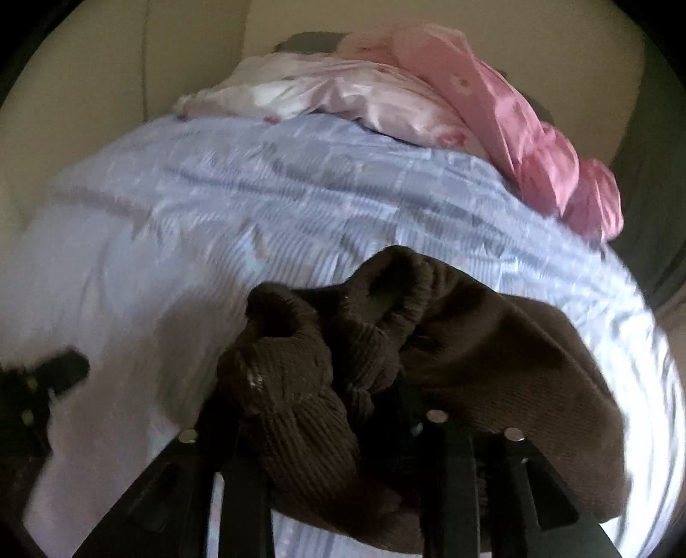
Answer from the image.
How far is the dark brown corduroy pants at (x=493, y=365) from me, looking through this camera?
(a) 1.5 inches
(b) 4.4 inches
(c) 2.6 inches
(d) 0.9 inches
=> b
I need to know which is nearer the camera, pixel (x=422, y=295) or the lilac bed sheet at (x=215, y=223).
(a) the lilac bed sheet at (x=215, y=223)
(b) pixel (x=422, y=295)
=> b
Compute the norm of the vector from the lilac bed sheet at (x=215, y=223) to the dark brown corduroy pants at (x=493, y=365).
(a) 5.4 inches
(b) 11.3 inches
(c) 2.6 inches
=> b
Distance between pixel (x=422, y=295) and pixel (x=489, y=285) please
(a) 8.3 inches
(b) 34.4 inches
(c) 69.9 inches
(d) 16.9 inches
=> a
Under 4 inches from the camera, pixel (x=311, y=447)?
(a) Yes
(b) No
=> a
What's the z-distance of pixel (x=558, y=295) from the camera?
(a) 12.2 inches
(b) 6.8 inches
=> a
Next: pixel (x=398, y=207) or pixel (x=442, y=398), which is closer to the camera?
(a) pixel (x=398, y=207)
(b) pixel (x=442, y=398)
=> b
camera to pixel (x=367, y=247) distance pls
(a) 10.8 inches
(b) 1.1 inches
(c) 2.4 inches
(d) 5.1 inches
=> a
